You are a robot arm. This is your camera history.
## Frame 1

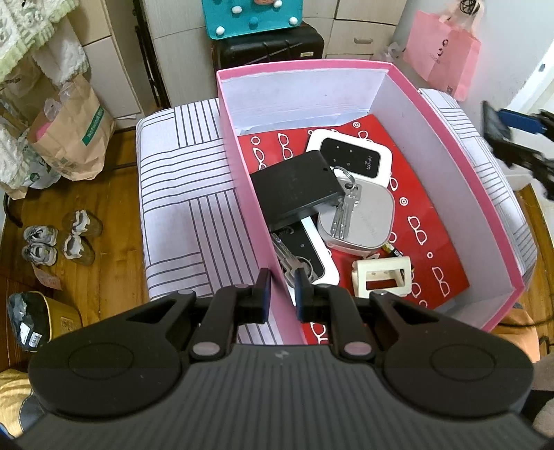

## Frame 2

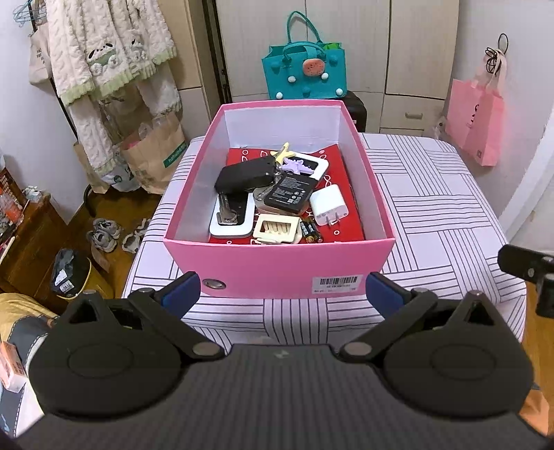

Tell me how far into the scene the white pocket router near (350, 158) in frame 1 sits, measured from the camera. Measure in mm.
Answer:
I'd estimate 281 mm.
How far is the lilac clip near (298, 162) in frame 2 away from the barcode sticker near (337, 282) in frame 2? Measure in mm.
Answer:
The distance is about 214 mm.
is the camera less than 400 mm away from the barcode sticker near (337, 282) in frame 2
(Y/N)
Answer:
Y
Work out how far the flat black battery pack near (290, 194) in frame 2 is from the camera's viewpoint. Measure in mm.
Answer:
339 mm or so.
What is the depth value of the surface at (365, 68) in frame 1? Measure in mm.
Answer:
256 mm or so.
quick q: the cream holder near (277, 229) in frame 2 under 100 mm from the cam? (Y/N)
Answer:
N
